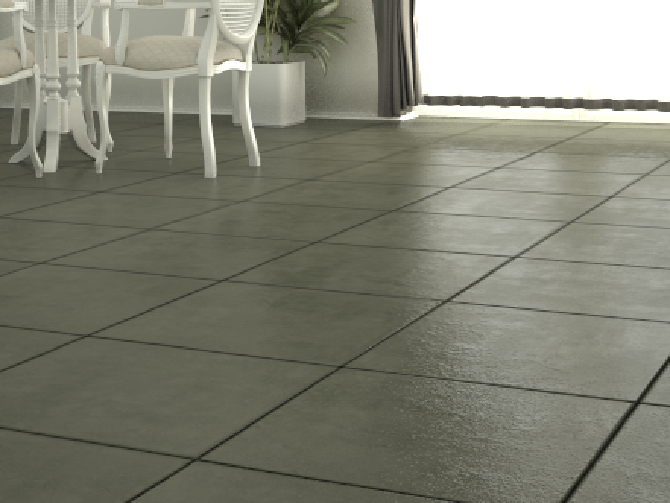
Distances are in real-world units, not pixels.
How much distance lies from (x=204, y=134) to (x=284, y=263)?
1823mm

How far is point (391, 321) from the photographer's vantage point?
315cm

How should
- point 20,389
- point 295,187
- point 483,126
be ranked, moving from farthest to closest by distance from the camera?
point 483,126
point 295,187
point 20,389

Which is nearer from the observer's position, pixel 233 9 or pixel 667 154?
pixel 233 9

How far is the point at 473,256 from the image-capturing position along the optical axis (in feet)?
12.7

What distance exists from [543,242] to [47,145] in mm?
2579

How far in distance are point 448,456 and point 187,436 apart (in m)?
0.44

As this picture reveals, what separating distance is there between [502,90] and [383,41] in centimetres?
72

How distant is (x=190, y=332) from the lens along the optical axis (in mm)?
3062

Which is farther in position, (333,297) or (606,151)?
(606,151)

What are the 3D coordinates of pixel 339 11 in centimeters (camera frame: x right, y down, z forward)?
(3, -141, 787)

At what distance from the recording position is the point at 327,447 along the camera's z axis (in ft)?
7.61

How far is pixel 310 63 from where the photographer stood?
8015 millimetres

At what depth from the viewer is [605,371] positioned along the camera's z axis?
275cm

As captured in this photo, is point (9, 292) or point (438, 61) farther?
point (438, 61)

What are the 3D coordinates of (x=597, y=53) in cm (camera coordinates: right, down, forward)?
(142, -105, 721)

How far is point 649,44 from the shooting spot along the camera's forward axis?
715cm

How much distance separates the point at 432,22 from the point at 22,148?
2639 mm

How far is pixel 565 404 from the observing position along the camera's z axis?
2538mm

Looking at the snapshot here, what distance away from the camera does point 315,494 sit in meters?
2.12

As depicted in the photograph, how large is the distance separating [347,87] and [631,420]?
222 inches

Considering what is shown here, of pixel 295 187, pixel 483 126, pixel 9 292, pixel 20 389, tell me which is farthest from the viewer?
pixel 483 126

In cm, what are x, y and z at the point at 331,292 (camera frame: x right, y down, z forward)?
(-1, 10, 344)
